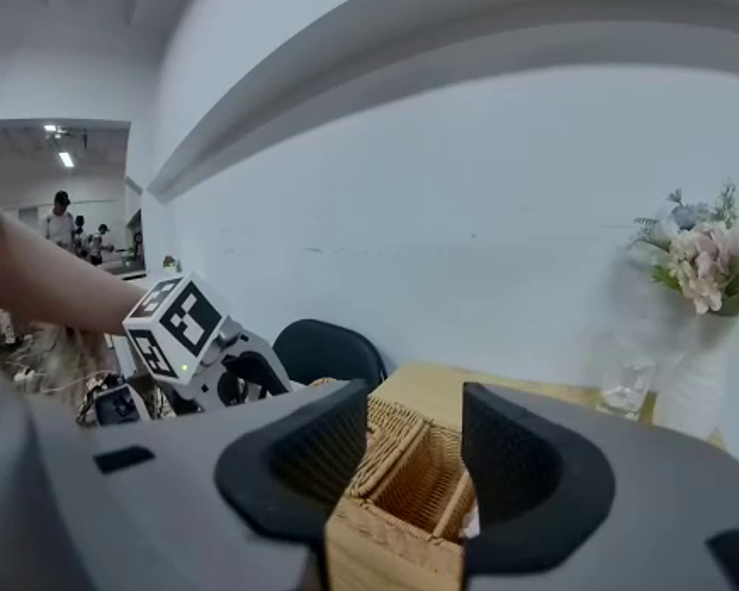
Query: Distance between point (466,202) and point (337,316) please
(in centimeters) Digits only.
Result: 46.6
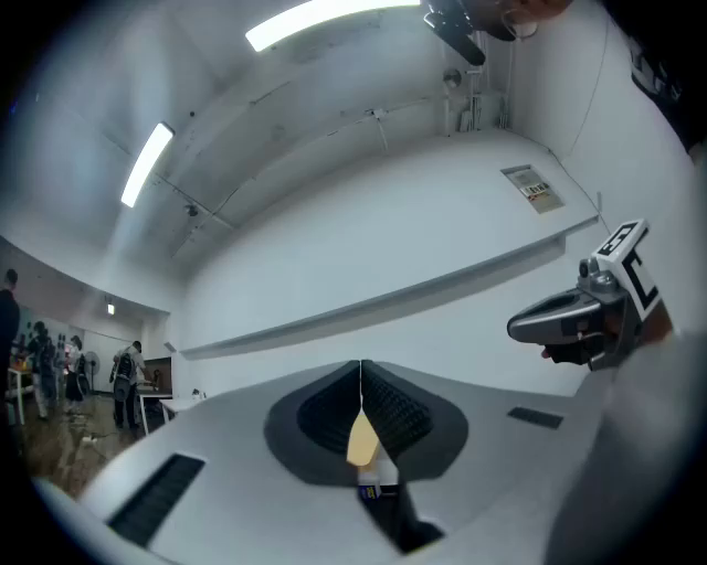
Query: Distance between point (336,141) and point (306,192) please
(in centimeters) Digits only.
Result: 67.8
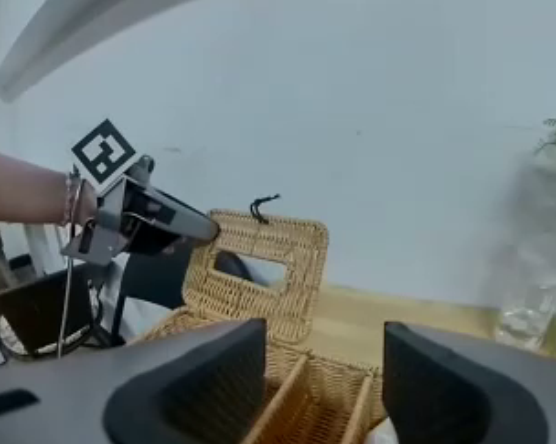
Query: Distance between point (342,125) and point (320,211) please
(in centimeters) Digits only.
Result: 15.6
